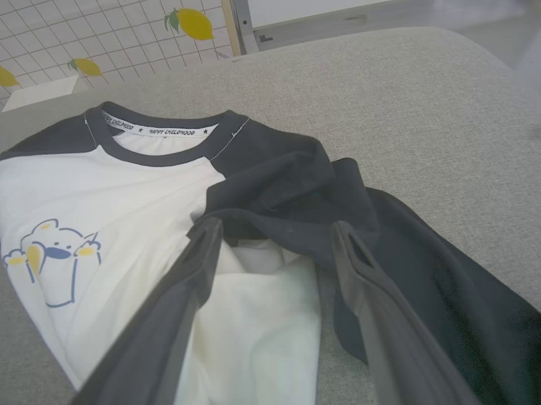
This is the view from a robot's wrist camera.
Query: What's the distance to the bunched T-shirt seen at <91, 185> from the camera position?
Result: 0.219 metres.
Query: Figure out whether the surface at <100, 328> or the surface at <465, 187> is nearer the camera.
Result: The surface at <100, 328>.
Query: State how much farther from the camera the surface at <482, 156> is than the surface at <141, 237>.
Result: 0.055 metres.
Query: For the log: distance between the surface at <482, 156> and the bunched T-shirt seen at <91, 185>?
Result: 0.322 metres.
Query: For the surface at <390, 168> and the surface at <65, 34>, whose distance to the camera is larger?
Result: The surface at <65, 34>.
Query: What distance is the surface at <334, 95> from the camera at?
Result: 0.280 metres.
